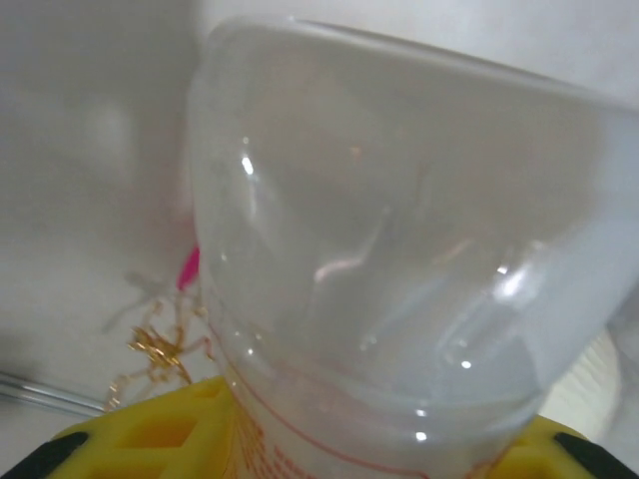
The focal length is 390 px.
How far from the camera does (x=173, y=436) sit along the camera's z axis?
0.07 meters

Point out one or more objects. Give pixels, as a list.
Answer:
- clear bottle (399, 249)

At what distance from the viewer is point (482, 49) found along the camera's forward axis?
41.5cm

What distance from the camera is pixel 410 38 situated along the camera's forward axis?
403mm

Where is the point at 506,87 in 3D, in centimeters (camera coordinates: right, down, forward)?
(20.7, -17.2, 43.1)

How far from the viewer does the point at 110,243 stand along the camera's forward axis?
54.3 cm

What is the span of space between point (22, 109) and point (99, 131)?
74 millimetres

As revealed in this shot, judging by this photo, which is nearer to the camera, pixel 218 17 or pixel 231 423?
pixel 231 423

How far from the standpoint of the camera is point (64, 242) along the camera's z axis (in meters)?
0.53

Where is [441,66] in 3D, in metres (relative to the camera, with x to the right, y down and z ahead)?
(0.131, -0.188, 0.416)

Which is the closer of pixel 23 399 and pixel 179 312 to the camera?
pixel 179 312

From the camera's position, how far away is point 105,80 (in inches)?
15.71

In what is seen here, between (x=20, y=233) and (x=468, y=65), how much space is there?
0.59 metres

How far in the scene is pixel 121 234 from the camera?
533 mm

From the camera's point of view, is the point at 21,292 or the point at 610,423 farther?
the point at 21,292

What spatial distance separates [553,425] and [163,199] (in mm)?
502

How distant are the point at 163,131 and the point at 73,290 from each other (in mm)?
326

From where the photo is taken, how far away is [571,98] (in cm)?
44.3
